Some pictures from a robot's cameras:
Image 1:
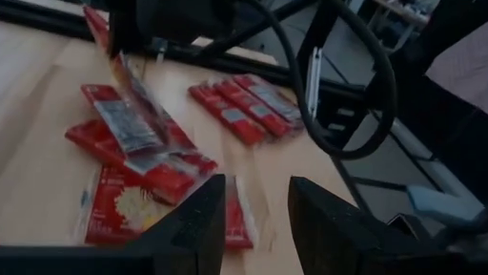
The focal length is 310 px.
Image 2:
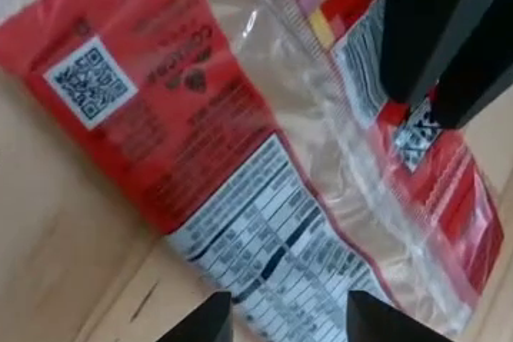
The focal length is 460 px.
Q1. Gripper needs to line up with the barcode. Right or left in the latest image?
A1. Right.

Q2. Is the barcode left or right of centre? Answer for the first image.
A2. Left.

